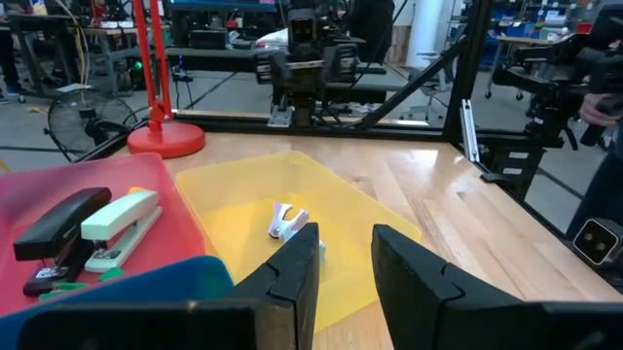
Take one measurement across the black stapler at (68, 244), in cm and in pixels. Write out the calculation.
Actual size ≈ 6.1 cm
Edges: (42, 216), (85, 262)
Size in pixels = √((85 − 42)² + (262 − 216)²) = 63 px
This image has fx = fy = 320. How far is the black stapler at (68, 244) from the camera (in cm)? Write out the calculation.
Depth = focal length × actual size / size in pixels = 320 × 6.1 / 63 = 31.0 cm
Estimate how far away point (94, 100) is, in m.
2.473
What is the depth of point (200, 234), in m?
0.298
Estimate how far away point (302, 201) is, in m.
0.482
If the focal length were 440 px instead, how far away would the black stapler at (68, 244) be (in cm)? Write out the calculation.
Depth = focal length × actual size / size in pixels = 440 × 6.1 / 63 = 42.6 cm
